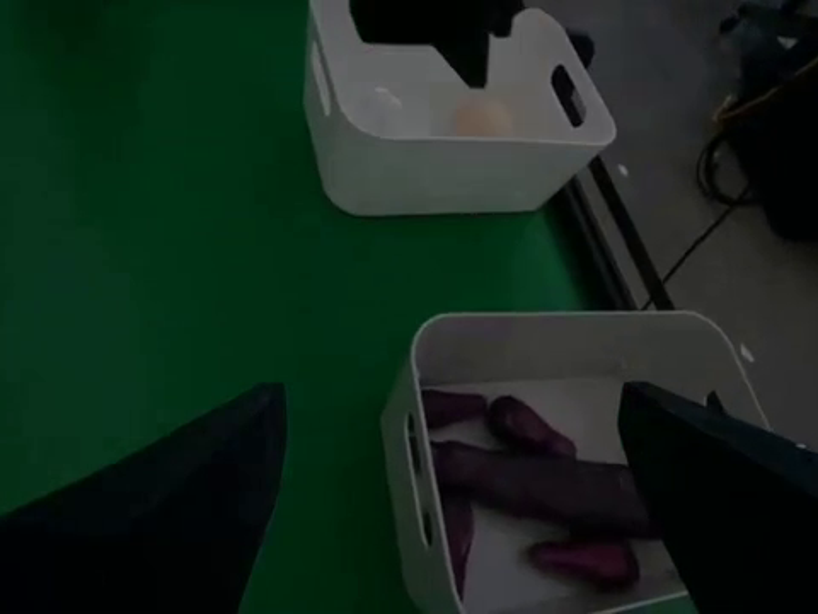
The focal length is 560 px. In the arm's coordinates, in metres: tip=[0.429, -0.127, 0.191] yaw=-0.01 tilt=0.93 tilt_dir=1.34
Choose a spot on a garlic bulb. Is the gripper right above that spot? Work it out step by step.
Garlic bulb: at (483, 116)
Going straight down, the gripper lands at: (316, 546)
Offset right in the image: about 0.104 m
Offset up in the image: about 0.325 m
Image right, in the arm's axes = (cos(yaw), sin(yaw)) = (cos(-0.01), sin(-0.01)) = (1.000, -0.010)
Image up, in the arm's axes = (-sin(yaw), cos(yaw)) = (0.010, 1.000)
Move = offset right * image right + offset up * image up = 0.104 * (1.000, -0.010) + 0.325 * (0.010, 1.000) = (0.107, 0.324) m
Target = tip + move = (0.429, -0.127) + (0.107, 0.324) = (0.536, 0.197) m
Length of the move = sqrt(0.107^2 + 0.324^2) = 0.341 m
Lined up (within 0.02 m)? 0.341 >= 0.02, so no
